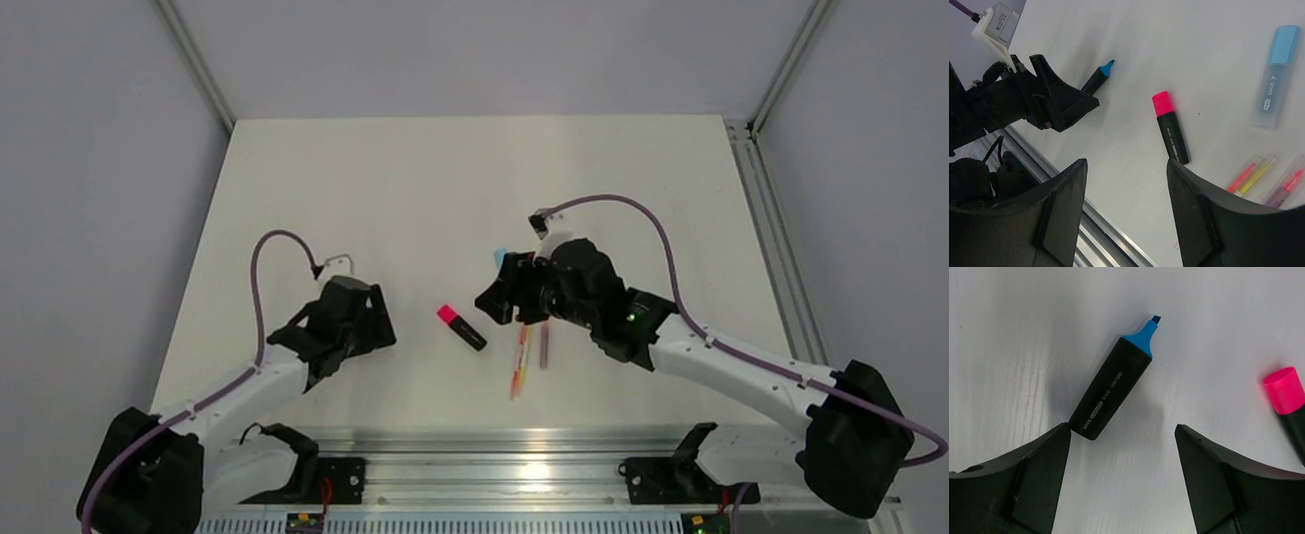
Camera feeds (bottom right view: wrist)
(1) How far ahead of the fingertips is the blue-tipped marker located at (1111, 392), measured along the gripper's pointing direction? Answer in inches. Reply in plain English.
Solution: The axial distance from the jaws to the blue-tipped marker located at (1111, 392) is 0.7 inches.
